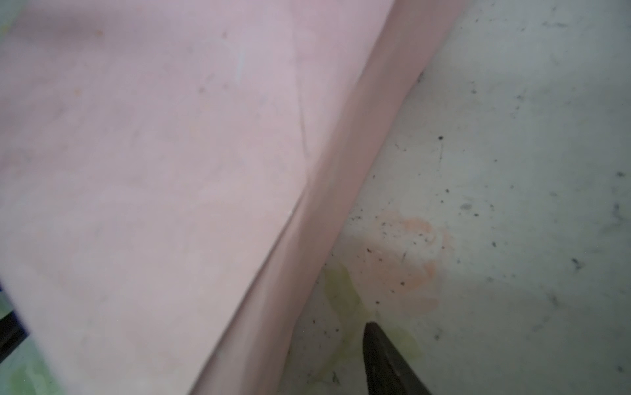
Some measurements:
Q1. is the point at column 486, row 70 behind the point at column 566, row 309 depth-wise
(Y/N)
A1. Y

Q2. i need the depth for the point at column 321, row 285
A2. Looks like 4.5 inches.

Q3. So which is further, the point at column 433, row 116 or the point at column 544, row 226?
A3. I'd go with the point at column 433, row 116.

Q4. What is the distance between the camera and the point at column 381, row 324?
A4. Around 4.1 inches.

